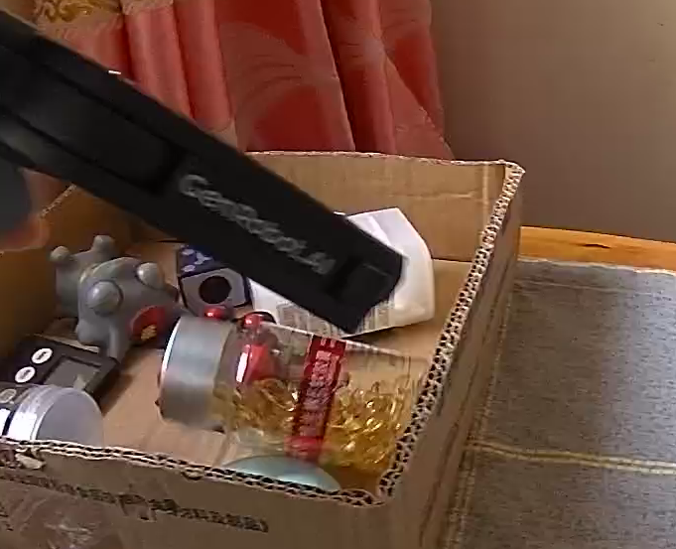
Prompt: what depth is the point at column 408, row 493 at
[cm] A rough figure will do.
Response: 20 centimeters

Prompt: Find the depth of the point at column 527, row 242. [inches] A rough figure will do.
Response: 18 inches

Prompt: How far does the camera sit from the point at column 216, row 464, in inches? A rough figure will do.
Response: 12 inches

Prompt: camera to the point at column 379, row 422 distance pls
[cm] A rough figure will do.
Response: 25 centimeters

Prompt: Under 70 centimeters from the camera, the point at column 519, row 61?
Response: no

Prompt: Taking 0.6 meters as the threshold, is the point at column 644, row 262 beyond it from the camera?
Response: no

